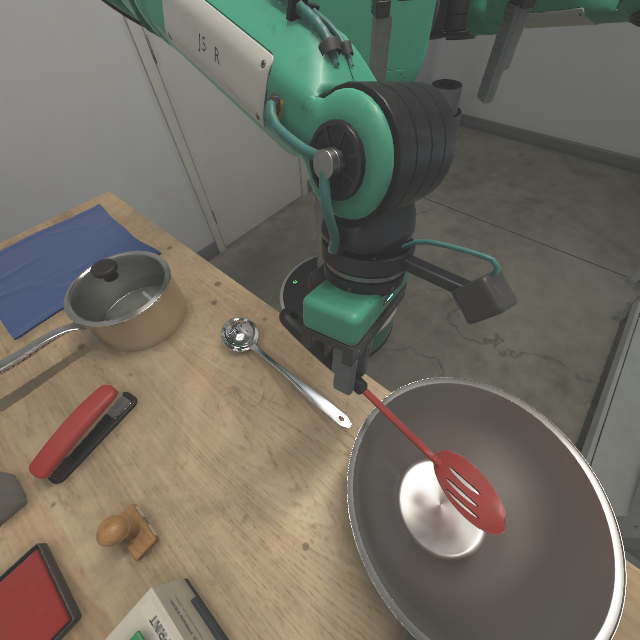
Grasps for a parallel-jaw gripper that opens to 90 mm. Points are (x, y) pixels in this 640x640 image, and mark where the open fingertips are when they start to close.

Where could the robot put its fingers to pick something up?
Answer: [[96, 556], [143, 506]]

